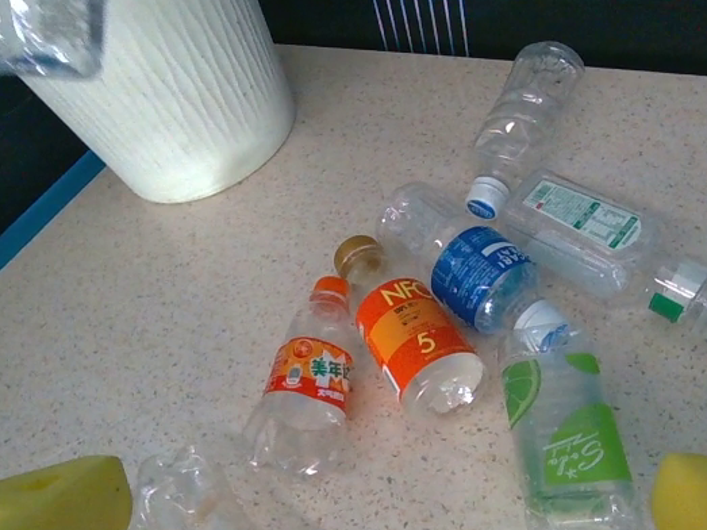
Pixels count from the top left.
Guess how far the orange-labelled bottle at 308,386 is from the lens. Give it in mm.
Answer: That's 337 mm.
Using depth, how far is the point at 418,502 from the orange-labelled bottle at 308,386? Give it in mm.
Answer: 100 mm or so.
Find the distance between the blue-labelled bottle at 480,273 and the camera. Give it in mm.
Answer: 340 mm.
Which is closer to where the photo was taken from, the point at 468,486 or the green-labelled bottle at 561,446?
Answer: The green-labelled bottle at 561,446 is the nearer one.
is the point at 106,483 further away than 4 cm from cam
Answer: Yep
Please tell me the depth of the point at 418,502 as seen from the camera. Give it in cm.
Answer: Depth: 32.3 cm.
